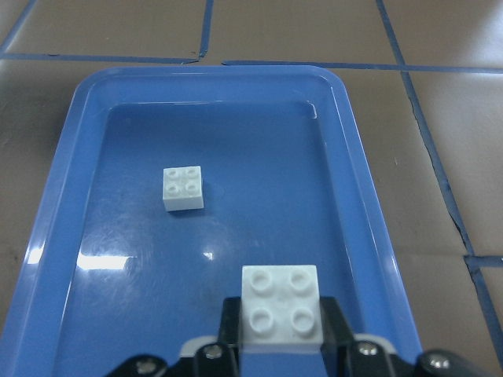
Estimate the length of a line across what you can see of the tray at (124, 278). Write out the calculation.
Actual span ≈ 26.4 cm
Edge pixels: (33, 225), (380, 209)
Apparent span = √((380 − 33)² + (225 − 209)²) = 347 px
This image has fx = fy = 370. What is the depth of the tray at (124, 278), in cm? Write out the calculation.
Distance from the camera = focal length × actual span ÷ apparent span = 370 × 26.4 ÷ 347 = 28.1 cm
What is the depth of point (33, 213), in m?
0.310
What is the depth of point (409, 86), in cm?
41.6
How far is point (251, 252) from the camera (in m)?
0.296
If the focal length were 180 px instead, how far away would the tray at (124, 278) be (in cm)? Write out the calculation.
Distance from the camera = focal length × actual span ÷ apparent span = 180 × 26.4 ÷ 347 = 13.7 cm
